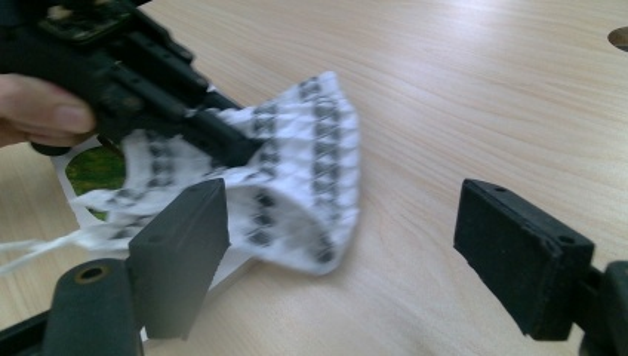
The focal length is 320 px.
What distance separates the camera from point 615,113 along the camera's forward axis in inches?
8.10

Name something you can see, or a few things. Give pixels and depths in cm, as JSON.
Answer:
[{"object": "white cloth", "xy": [296, 178], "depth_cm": 17.1}, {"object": "wooden table", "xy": [480, 95], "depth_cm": 23.4}]

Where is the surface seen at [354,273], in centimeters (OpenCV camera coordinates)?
(2.1, 4.8, 16.0)

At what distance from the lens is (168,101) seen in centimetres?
16.3

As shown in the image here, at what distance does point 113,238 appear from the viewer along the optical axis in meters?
0.179

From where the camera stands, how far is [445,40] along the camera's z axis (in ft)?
0.952

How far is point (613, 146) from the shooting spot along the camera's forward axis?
18.9cm

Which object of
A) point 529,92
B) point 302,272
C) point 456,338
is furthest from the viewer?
point 529,92

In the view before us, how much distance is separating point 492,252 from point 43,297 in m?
0.220

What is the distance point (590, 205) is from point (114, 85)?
0.246 meters

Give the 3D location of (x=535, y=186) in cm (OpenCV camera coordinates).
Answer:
(12.4, 0.5, 17.9)

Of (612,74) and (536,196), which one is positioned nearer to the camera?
(536,196)

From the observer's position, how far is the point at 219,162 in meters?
0.184

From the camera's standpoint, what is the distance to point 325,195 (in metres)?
0.168

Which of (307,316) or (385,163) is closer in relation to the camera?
(307,316)

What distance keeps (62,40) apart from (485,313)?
223 millimetres

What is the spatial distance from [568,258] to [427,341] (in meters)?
0.093

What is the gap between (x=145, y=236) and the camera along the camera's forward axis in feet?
0.225
